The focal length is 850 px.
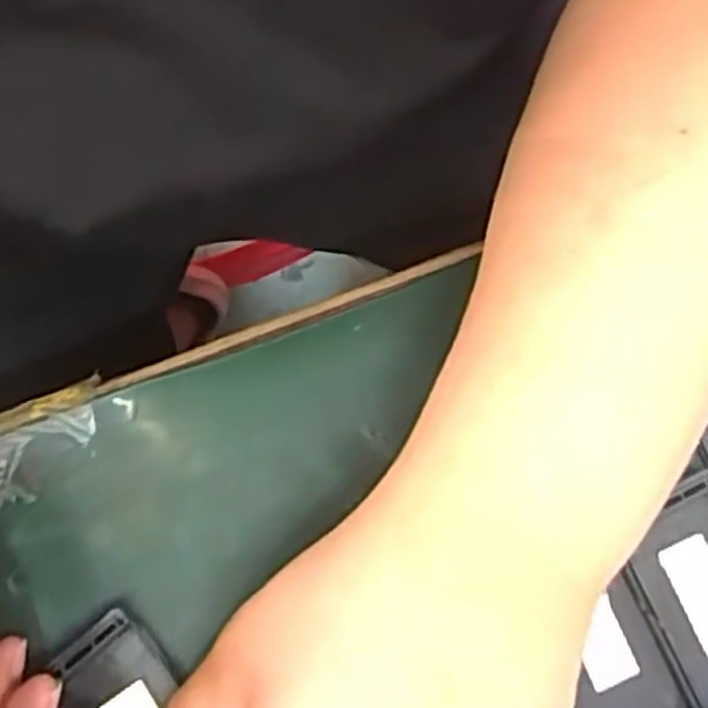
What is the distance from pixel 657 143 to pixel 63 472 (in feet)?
0.715

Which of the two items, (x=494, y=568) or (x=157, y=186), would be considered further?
(x=157, y=186)

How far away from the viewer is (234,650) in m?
0.254

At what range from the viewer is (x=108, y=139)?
0.935 ft

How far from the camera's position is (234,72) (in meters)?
0.288

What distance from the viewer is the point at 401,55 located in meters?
0.326

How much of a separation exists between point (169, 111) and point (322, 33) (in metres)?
0.066

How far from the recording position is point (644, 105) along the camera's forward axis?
0.802ft

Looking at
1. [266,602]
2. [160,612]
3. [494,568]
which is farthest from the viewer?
[160,612]

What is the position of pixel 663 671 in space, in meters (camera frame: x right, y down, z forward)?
(0.098, 0.097, 0.302)

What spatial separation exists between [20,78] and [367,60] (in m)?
0.134

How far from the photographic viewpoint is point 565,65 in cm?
28.3

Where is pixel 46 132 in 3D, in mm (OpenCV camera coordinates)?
(-106, -76, 277)

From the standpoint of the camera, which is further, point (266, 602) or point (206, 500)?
point (206, 500)

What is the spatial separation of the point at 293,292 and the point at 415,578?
0.832 meters

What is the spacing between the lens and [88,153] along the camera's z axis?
28.4cm

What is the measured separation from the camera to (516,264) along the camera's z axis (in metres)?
0.243

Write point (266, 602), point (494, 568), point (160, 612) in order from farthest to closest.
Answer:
point (160, 612)
point (266, 602)
point (494, 568)

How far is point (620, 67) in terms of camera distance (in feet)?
0.845

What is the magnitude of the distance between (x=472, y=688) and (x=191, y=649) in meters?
0.110

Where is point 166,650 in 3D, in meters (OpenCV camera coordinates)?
(-0.062, 0.093, 0.296)

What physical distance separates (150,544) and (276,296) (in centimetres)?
75.4

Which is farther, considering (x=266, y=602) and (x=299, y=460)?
(x=299, y=460)
